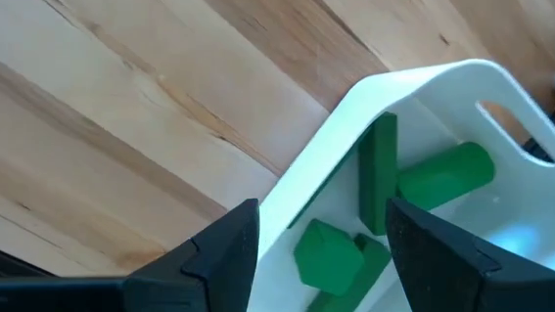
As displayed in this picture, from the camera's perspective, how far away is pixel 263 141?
0.645 feet

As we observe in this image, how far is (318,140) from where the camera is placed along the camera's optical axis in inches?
7.34

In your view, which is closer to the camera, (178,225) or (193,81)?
(193,81)

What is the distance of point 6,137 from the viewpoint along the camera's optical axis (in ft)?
0.573

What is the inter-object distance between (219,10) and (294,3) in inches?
1.62

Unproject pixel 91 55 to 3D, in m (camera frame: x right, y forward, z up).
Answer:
(-0.096, 0.169, 0.052)

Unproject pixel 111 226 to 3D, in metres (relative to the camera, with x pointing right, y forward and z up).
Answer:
(-0.100, 0.197, -0.043)

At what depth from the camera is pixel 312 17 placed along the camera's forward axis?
0.180 metres

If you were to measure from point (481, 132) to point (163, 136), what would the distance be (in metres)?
0.185

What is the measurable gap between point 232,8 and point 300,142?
0.086 meters

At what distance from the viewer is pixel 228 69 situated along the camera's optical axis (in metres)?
0.182

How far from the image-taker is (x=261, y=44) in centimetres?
18.0

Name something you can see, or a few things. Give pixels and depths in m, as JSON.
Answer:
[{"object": "white tub", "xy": [437, 77], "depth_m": 0.116}]

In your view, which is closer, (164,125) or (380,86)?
(380,86)

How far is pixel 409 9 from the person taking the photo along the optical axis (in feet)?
0.616

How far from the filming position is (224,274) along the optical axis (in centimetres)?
7.0

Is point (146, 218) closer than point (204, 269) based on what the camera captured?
No

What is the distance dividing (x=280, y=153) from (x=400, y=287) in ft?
0.463
